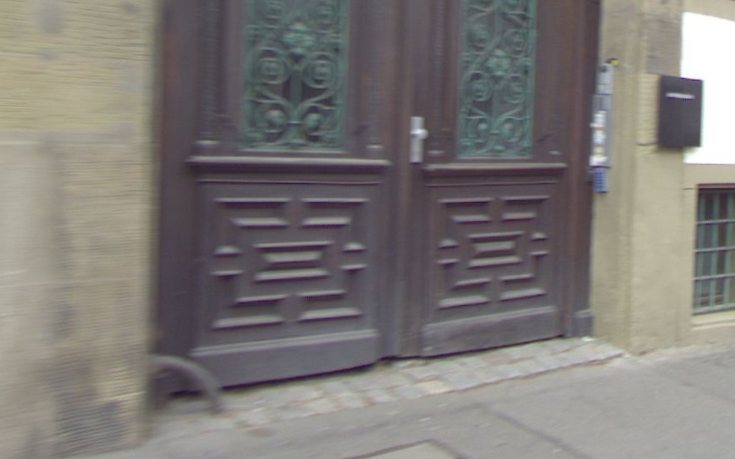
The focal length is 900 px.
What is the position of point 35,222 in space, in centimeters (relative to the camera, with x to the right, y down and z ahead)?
(-122, -3, 349)

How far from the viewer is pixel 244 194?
4.28 metres

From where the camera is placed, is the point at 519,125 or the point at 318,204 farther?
the point at 519,125

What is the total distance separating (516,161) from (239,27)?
1818 millimetres

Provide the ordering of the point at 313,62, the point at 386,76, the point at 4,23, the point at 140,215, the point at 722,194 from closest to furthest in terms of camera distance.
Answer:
the point at 4,23, the point at 140,215, the point at 313,62, the point at 386,76, the point at 722,194

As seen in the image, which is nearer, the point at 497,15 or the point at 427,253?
the point at 427,253

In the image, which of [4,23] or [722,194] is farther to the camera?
[722,194]

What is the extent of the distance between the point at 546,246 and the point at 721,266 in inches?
64.0

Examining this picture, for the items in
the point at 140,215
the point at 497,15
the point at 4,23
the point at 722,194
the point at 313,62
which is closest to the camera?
the point at 4,23

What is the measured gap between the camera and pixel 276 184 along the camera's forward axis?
4.38 m

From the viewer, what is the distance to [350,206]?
15.1 ft

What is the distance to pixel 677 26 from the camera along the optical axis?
5.42 meters

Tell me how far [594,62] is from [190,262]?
2.77 metres

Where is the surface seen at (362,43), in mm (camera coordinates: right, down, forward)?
(-18, -917, 4545)

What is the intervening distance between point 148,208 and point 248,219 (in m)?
0.49

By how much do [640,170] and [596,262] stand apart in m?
0.62

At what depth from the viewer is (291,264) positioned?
4.44m

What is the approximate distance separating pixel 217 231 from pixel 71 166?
2.79 ft

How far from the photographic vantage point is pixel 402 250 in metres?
4.81

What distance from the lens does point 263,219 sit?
435cm

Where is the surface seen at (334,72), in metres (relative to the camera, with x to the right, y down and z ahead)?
(-0.16, -0.76, 4.48)

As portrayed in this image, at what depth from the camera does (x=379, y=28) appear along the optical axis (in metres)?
4.61

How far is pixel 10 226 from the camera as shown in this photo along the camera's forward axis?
3.45 meters
